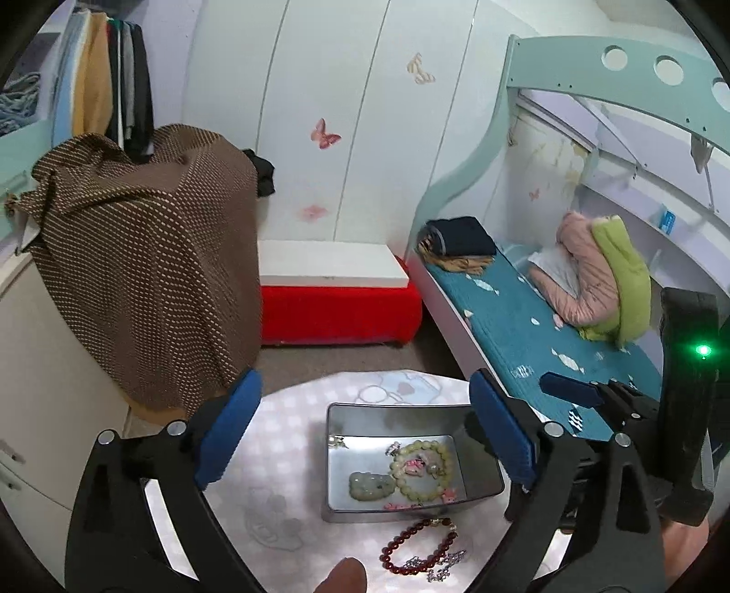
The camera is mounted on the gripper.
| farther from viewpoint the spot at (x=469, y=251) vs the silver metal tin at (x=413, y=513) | The spot at (x=469, y=251). |
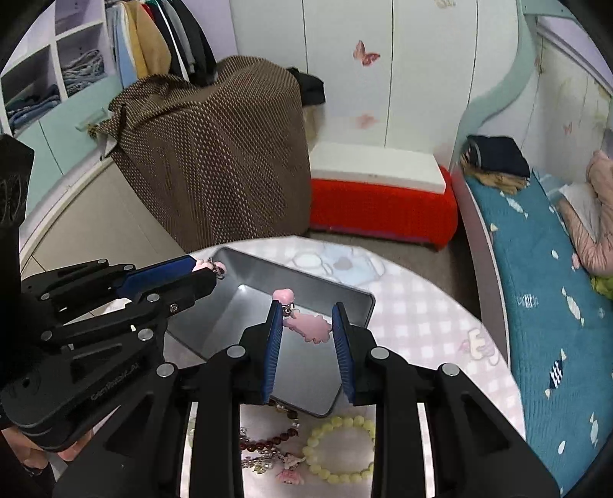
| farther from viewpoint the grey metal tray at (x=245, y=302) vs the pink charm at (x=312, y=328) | The grey metal tray. |
